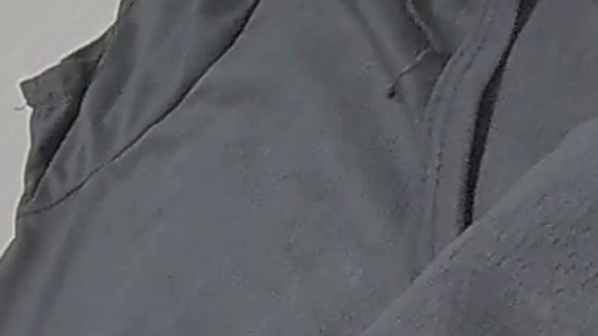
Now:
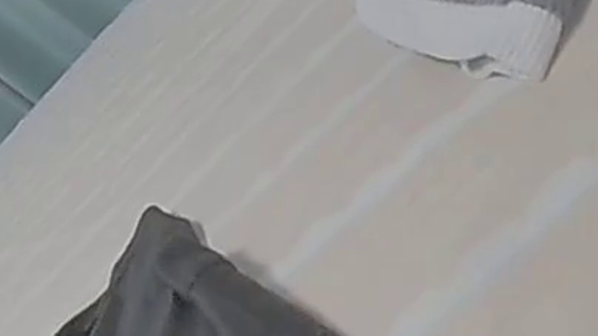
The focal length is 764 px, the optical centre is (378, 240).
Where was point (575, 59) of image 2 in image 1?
out of view
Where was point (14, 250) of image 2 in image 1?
out of view
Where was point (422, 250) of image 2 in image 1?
out of view
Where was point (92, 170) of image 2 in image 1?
out of view
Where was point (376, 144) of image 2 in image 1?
out of view
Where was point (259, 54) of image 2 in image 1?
out of view
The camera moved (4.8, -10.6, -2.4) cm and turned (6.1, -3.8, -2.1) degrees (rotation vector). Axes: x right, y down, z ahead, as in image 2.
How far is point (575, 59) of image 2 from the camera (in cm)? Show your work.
Match in image 1: out of view, so can't triangulate
Depth by eye ≈ 25.7 cm
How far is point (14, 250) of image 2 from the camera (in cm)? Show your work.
Match in image 1: out of view, so can't triangulate
Depth by eye ≈ 69.6 cm
